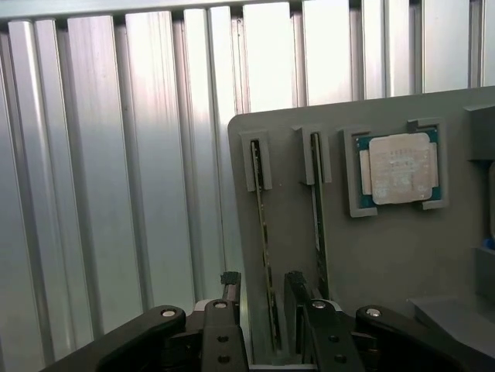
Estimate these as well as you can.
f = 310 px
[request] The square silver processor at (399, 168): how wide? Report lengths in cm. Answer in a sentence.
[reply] The real width of the square silver processor at (399, 168) is roughly 4.8 cm.
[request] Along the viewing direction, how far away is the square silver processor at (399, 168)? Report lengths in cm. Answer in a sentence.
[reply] The square silver processor at (399, 168) is at a depth of 19.0 cm.
